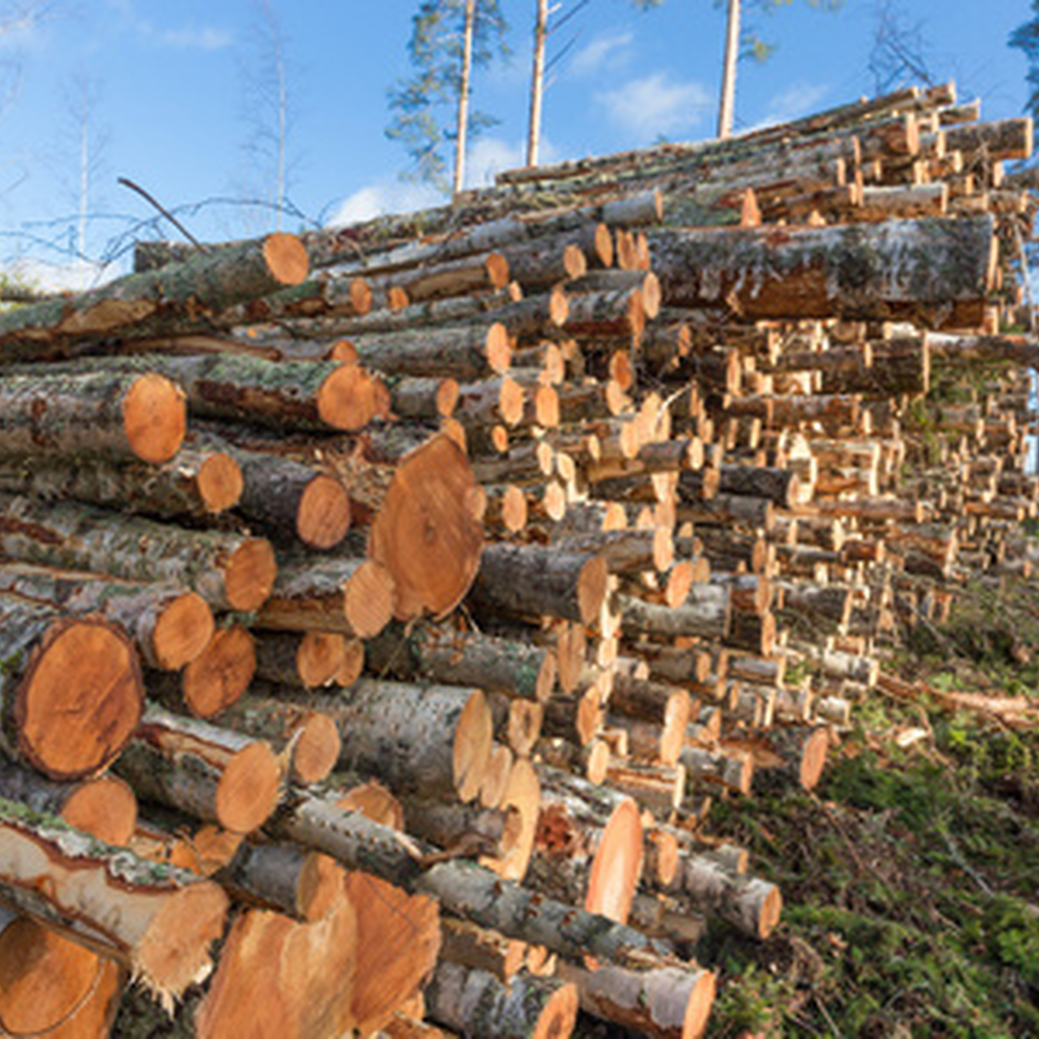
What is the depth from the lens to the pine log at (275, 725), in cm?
267.8
